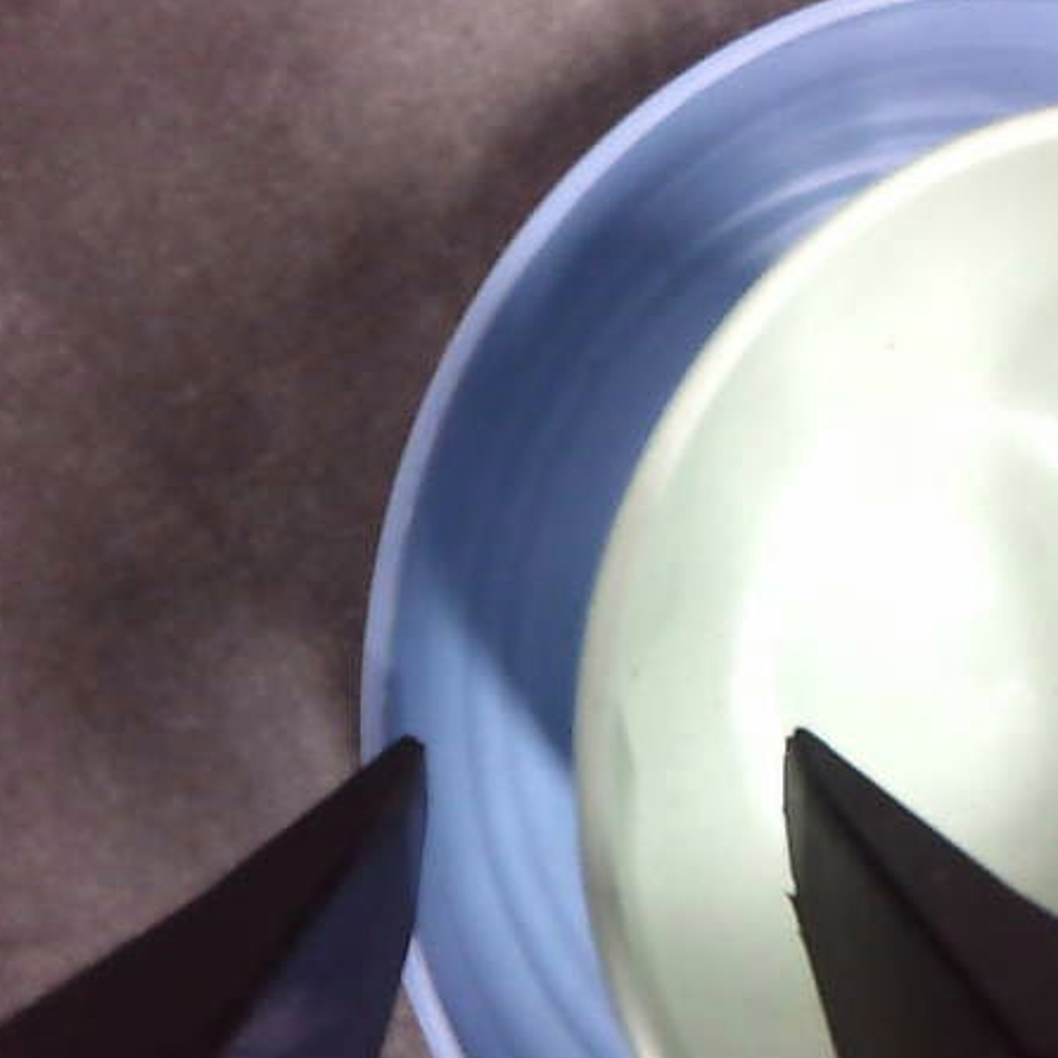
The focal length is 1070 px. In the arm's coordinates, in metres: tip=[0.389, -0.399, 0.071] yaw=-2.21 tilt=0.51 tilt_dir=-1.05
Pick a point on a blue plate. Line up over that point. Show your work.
Blue plate: pixel (572, 349)
Where the gripper would land: (617, 765)
Gap right in the picture ~ -0.001 m
Gap up in the picture ~ 0.054 m
Picture right, in the arm's axes = (cos(yaw), sin(yaw)) = (cos(-2.21), sin(-2.21)) = (-0.597, -0.803)
Picture up, in the arm's axes = (-sin(yaw), cos(yaw)) = (0.803, -0.597)
Move = gap right * picture right + gap up * picture up = -0.001 * (-0.597, -0.803) + 0.054 * (0.803, -0.597) = (0.044, -0.031) m
New position = tip + move = (0.389, -0.399) + (0.044, -0.031) = (0.433, -0.430) m
Length of the move = sqrt(0.044**2 + (-0.031)**2) = 0.054 m
Lined up before the move (within 0.02 m)? 0.054 >= 0.02, so no
